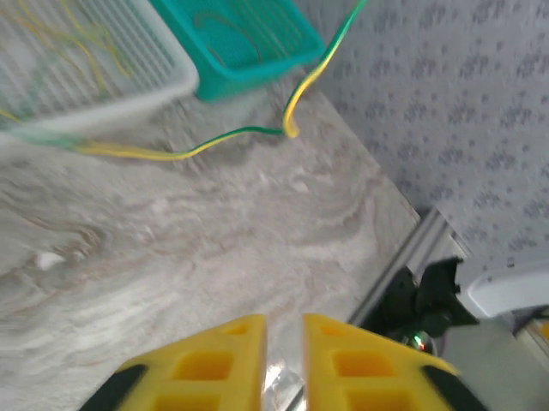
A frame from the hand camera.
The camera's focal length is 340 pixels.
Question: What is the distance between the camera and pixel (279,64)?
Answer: Pixel (279,64) sits about 502 mm away.

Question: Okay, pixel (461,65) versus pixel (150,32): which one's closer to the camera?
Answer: That would be pixel (150,32).

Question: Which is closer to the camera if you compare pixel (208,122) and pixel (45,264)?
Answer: It's pixel (45,264).

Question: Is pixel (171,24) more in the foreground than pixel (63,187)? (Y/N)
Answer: N.

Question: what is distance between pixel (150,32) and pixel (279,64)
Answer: Approximately 181 mm.

